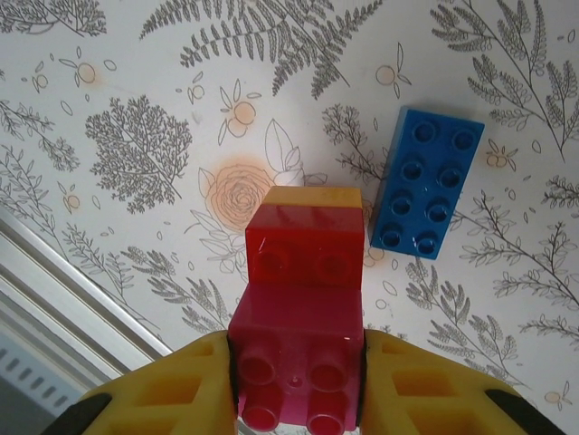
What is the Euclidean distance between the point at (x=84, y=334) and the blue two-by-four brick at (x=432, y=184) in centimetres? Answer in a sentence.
The point at (x=84, y=334) and the blue two-by-four brick at (x=432, y=184) sit about 23.9 centimetres from each other.
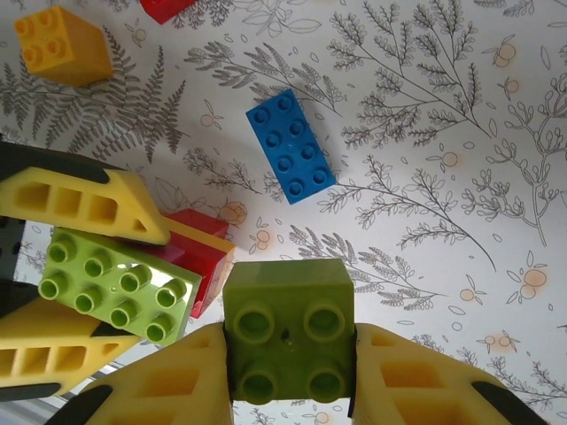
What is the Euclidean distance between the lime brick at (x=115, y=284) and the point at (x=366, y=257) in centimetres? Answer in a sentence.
The lime brick at (x=115, y=284) and the point at (x=366, y=257) sit about 15.4 centimetres from each other.
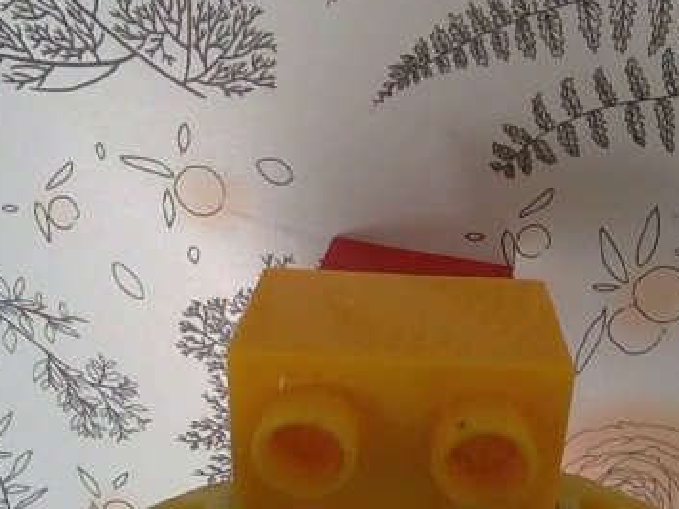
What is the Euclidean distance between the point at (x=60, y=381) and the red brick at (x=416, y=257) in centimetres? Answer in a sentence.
The point at (x=60, y=381) and the red brick at (x=416, y=257) sit about 7.4 centimetres from each other.
